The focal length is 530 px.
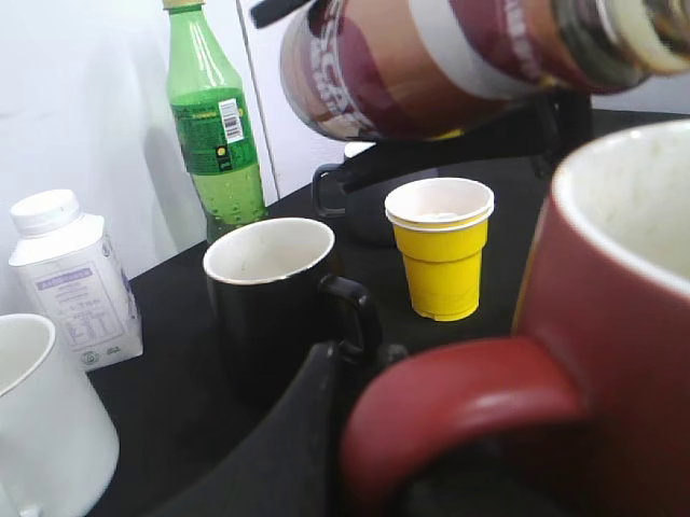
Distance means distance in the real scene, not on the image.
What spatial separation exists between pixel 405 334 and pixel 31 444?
0.728 ft

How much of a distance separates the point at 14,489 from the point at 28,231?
165 mm

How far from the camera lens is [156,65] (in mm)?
478

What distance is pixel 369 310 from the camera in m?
0.292

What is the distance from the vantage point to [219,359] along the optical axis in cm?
36.5

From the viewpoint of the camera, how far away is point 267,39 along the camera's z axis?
22.53 inches

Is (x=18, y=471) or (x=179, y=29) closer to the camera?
(x=18, y=471)

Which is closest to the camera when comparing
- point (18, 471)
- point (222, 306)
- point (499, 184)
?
point (18, 471)

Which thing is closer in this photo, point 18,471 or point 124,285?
point 18,471

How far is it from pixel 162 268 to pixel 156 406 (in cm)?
19.1

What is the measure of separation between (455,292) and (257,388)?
145 mm

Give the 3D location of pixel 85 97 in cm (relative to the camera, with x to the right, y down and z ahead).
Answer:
(-21.2, -11.7, 43.6)

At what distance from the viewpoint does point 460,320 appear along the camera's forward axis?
0.370m

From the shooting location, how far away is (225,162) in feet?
1.424

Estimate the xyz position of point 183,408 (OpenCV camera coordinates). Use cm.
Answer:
(-9.9, 10.3, 32.6)

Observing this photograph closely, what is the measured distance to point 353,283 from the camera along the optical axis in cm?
30.0

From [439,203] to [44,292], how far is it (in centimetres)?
27.2

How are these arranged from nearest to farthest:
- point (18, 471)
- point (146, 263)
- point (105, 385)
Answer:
point (18, 471) < point (105, 385) < point (146, 263)

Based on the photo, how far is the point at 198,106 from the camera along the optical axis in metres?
0.415

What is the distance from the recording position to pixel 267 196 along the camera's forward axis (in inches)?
23.91

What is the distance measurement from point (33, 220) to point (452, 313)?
27.9 cm

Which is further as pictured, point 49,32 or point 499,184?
point 499,184

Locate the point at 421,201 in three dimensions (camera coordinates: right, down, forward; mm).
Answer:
(56, -28, 390)
